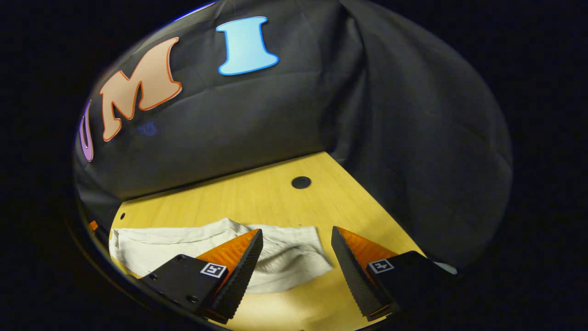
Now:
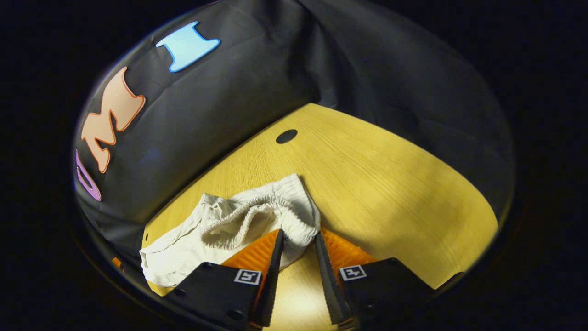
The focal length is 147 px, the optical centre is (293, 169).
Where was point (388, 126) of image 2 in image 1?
[379, 184]
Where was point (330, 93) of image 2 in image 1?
[345, 147]
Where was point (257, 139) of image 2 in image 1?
[270, 171]
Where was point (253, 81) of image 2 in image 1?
[290, 119]
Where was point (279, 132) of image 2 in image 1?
[295, 175]
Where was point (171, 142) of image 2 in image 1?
[189, 145]
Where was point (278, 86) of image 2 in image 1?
[308, 130]
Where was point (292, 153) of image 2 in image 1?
[305, 201]
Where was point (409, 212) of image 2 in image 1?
hidden
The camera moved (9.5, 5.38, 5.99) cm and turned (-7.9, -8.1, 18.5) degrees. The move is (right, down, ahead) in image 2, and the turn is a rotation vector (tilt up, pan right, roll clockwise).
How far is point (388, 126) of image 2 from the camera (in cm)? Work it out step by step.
Match in image 1: (379, 184)
Lens distortion: too large to triangulate
Depth ≈ 49.2 cm
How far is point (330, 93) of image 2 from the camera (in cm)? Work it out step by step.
Match in image 1: (345, 147)
Lens distortion: too large to triangulate
Depth ≈ 43.4 cm
